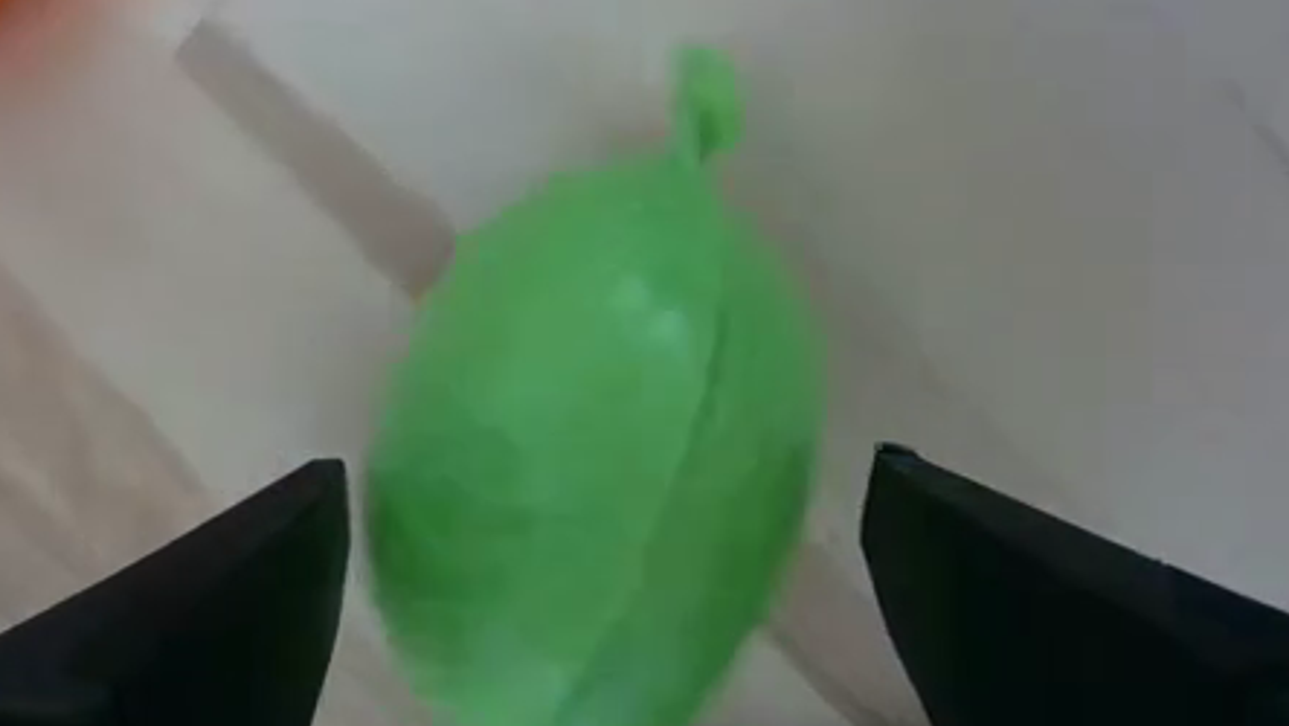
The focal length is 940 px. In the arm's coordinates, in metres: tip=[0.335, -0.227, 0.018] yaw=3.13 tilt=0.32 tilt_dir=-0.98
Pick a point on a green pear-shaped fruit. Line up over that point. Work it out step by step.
Green pear-shaped fruit: pixel (587, 483)
Where the gripper would land: (597, 496)
Offset right in the picture ≈ 0.001 m
Offset up in the picture ≈ 0.006 m
Picture right, in the arm's axes = (cos(yaw), sin(yaw)) = (cos(3.13), sin(3.13)) = (-1.000, 0.012)
Picture up, in the arm's axes = (-sin(yaw), cos(yaw)) = (-0.012, -1.000)
Move = offset right * picture right + offset up * picture up = 0.001 * (-1.000, 0.012) + 0.006 * (-0.012, -1.000) = (-0.001, -0.006) m
Target = tip + move = (0.335, -0.227) + (-0.001, -0.006) = (0.334, -0.233) m
Distance to move = sqrt((-0.001)^2 + (-0.006)^2) = 0.006 m
Lined up before moving (within 0.02 m)? 0.006 < 0.02, so yes
